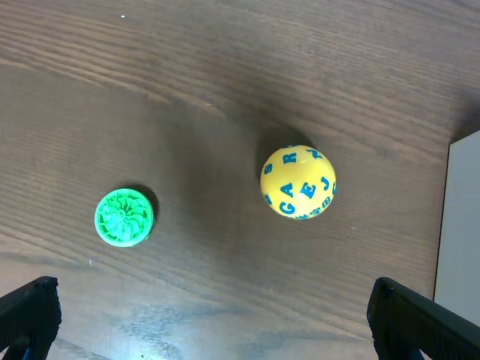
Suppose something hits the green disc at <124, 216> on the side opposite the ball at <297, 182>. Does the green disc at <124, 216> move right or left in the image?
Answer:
right
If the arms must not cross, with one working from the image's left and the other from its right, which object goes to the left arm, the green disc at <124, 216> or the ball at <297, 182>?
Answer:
the green disc
